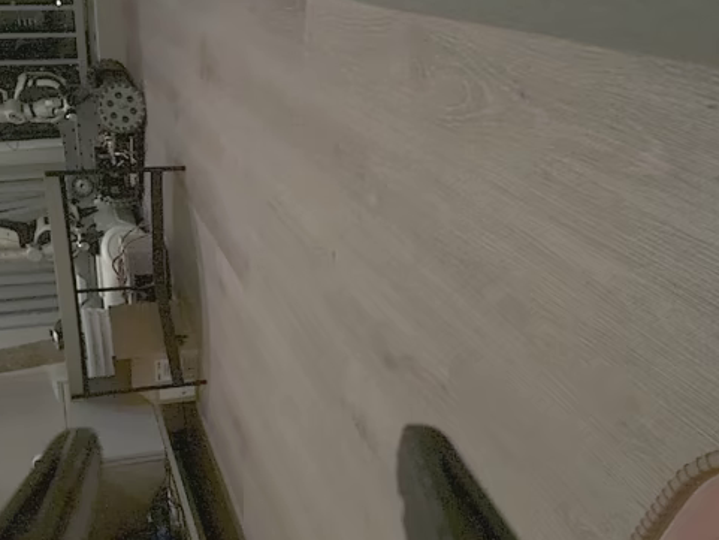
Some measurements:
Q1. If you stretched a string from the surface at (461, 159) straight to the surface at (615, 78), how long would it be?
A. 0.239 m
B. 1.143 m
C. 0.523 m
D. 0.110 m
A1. A

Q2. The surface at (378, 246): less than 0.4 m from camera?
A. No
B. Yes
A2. A

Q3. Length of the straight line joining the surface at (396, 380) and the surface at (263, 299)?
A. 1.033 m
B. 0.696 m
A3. B

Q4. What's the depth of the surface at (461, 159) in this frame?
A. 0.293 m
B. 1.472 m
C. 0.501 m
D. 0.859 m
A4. D

